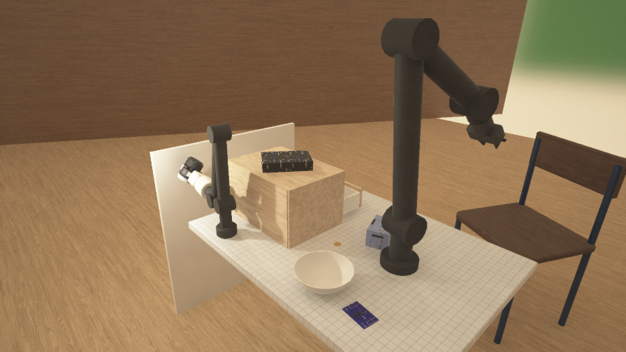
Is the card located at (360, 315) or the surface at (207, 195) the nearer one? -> card located at (360, 315)
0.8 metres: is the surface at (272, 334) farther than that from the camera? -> yes
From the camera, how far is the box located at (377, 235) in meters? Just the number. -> 1.22
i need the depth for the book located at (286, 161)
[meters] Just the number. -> 1.28
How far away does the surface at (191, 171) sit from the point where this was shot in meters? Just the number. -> 1.44
